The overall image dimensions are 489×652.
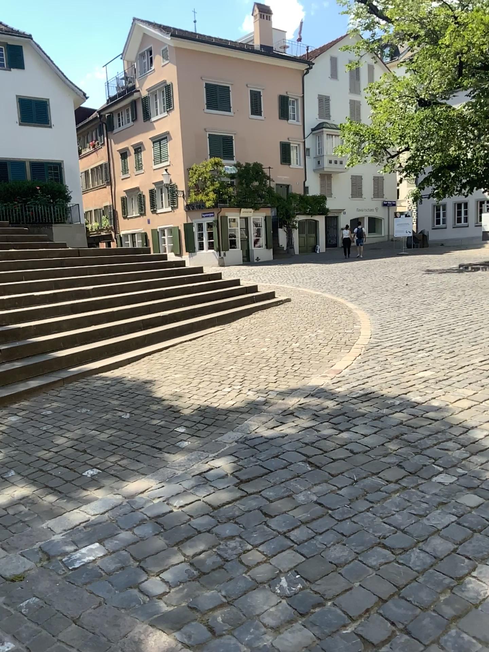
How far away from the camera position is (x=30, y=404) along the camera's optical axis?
16.0 feet

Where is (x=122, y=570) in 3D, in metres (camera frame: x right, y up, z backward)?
(-0.56, -1.12, -2.47)

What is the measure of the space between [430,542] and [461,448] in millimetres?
1191

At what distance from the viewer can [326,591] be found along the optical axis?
7.46 feet

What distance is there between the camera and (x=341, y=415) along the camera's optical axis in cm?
440

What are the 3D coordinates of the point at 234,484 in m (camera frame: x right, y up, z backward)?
(-0.07, -0.96, -3.28)

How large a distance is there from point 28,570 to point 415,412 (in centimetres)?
300

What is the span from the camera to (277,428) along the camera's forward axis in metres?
4.20

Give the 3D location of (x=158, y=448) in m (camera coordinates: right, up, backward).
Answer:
(-0.63, -0.89, -3.91)

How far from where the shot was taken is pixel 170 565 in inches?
98.1

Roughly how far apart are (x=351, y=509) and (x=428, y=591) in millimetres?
698

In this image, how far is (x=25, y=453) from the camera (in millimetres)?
3867

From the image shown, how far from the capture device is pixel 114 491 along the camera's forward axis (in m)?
3.27

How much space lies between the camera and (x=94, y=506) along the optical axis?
3.09 m

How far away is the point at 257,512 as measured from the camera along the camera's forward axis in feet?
9.61

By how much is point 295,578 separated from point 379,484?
101 cm
